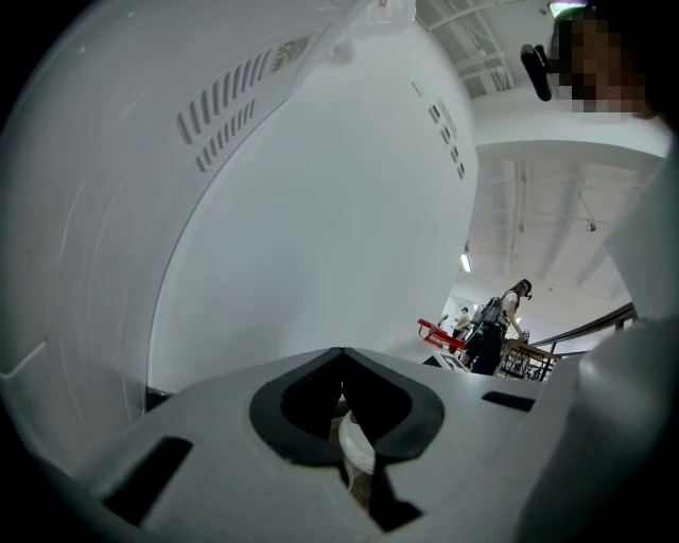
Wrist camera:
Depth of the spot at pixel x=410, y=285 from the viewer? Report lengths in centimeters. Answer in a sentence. Seen from the camera, the spot at pixel x=410, y=285 lies at a depth of 60.9 centimeters.
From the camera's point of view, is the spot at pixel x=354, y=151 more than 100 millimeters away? yes
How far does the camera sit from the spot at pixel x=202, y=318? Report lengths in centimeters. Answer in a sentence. The camera is separated from the spot at pixel x=202, y=318 by 24.8 centimeters.
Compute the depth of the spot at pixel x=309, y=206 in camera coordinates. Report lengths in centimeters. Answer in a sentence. The estimated depth of the spot at pixel x=309, y=206 from the camera is 32.6 centimeters.
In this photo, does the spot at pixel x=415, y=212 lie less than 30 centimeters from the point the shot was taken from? no
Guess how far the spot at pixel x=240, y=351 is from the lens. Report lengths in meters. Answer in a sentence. In this image, the depth of the spot at pixel x=240, y=351 is roughly 0.301 meters.
